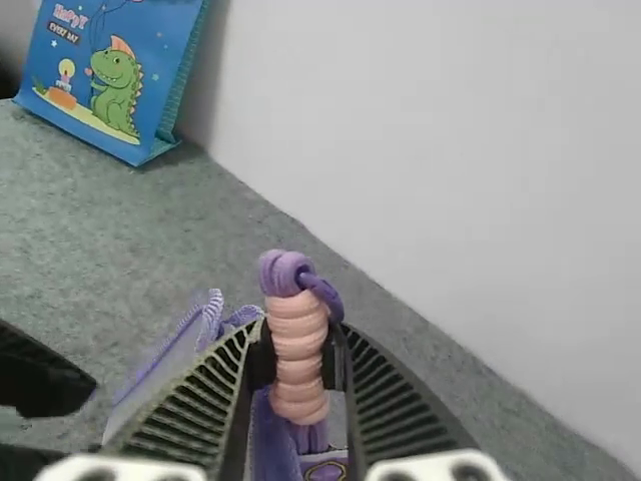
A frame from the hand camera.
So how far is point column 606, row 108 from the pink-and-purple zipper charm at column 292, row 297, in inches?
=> About 13.9 in.
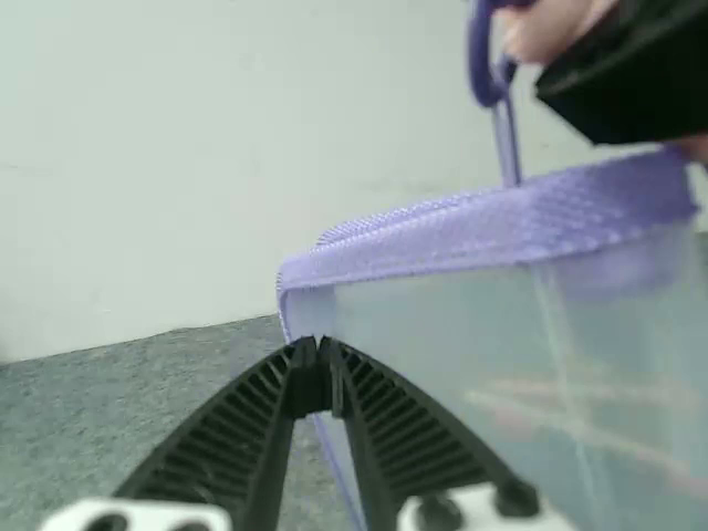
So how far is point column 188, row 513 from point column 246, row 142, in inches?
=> About 21.7 in.
